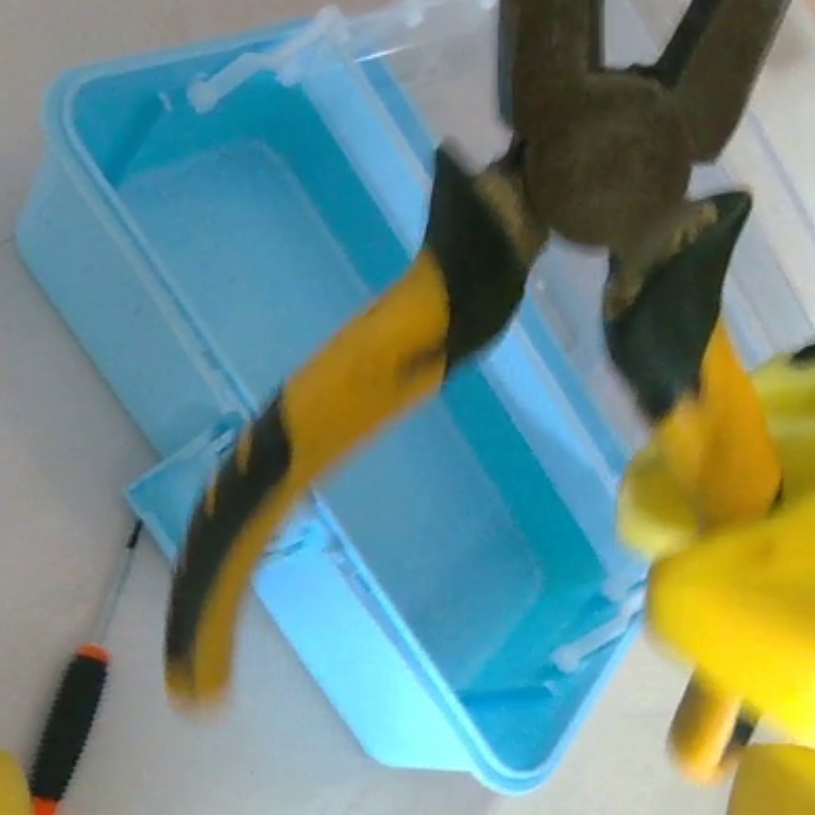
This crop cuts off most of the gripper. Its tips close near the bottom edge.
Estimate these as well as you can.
Relative to my fingers, the pliers are on my right.
The along-axis distance from the fingertips to the pliers works out to 1.0 inches.
Viewed through the wrist-mounted camera, the pliers are displaced vertically from the gripper's boresight by 2.6 inches up.
